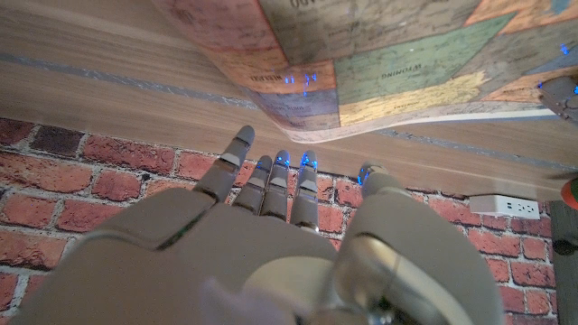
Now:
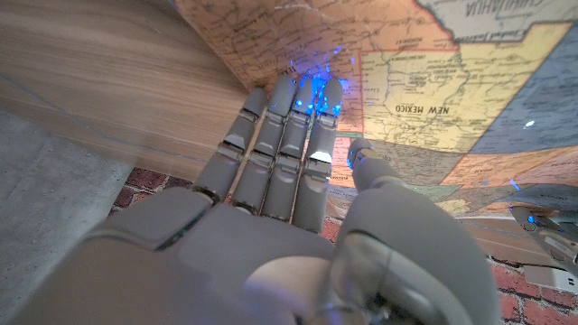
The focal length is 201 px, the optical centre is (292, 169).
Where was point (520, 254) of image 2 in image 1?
[471, 183]
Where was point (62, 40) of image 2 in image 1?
out of view
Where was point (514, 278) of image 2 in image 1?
[460, 210]
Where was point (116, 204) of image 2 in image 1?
out of view
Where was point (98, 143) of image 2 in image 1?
out of view
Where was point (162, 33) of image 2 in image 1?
out of view
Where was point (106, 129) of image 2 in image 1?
out of view
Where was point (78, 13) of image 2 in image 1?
out of view
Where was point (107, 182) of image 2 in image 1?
out of view
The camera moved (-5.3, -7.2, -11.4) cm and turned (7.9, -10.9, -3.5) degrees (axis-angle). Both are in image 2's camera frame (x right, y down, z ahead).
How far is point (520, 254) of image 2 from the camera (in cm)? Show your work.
Match in image 1: (471, 183)
Lens distortion: small, but non-square pixels can throw off triangulation
Depth by eye ≈ 48.3 cm
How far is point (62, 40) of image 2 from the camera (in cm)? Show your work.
Match in image 1: out of view, so can't triangulate
Depth by eye ≈ 16.8 cm
